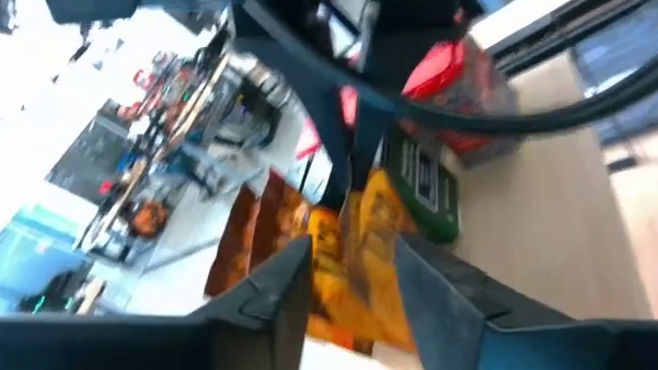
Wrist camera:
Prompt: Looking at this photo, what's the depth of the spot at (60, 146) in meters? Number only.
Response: 3.58

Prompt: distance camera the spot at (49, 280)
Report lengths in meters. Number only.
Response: 3.57

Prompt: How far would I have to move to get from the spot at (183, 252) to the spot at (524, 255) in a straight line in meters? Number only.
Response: 4.12

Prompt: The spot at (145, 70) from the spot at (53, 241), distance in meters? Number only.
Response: 2.05

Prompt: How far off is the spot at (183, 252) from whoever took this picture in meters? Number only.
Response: 3.87

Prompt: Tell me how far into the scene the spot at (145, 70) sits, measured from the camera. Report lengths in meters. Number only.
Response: 3.80

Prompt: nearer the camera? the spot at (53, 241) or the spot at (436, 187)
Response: spot at (436, 187)

